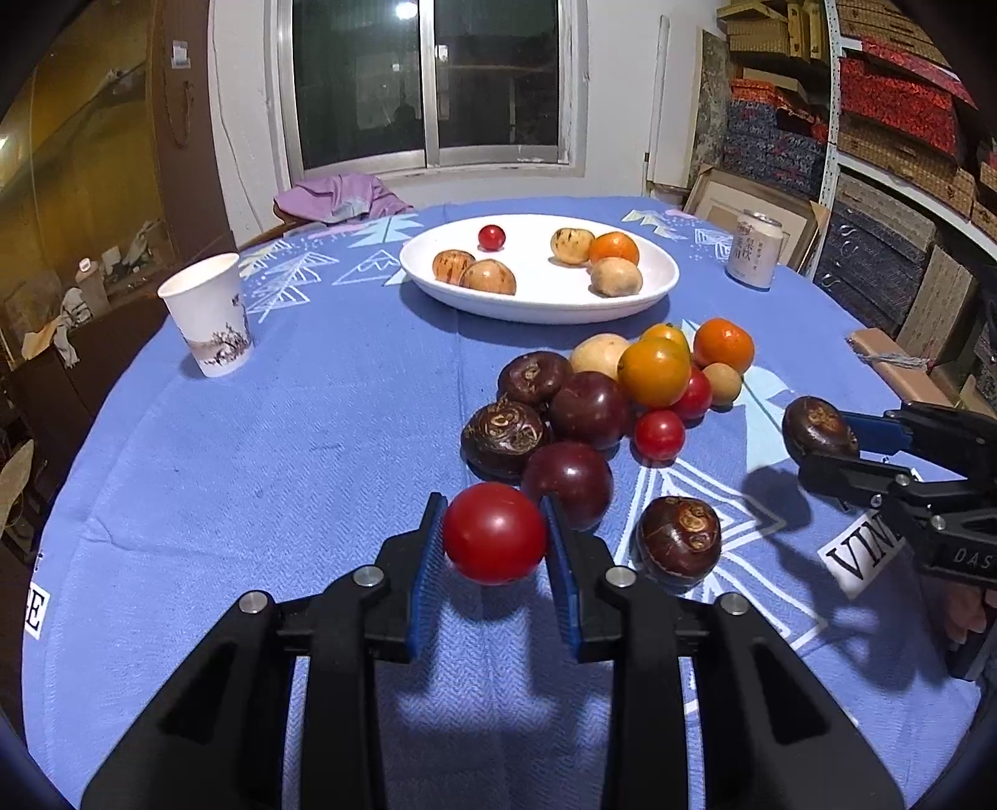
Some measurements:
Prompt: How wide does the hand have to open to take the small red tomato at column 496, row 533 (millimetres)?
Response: The small red tomato at column 496, row 533: about 29 millimetres.

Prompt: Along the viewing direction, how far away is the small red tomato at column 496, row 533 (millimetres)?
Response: Close to 100 millimetres.

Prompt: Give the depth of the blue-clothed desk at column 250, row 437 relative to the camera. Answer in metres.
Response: Looks like 0.201 metres.

